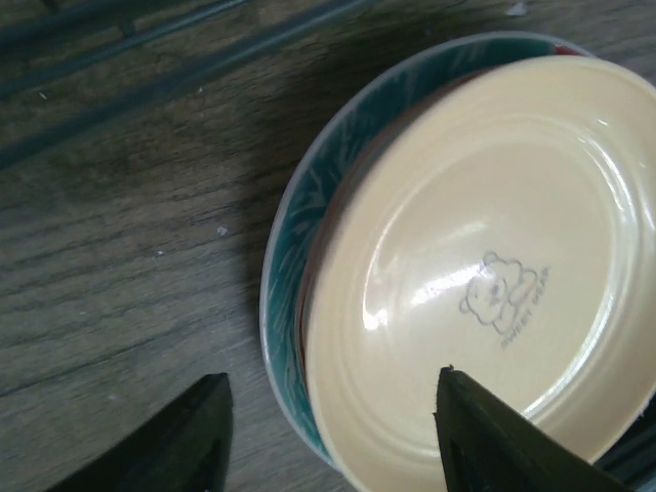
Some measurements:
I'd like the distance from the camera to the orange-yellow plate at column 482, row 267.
0.18 m
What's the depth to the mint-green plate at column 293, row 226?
0.14 m
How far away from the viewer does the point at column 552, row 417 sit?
0.21 m
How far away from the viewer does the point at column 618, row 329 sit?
0.21 m
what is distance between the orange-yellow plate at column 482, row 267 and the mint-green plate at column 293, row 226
0.09 m
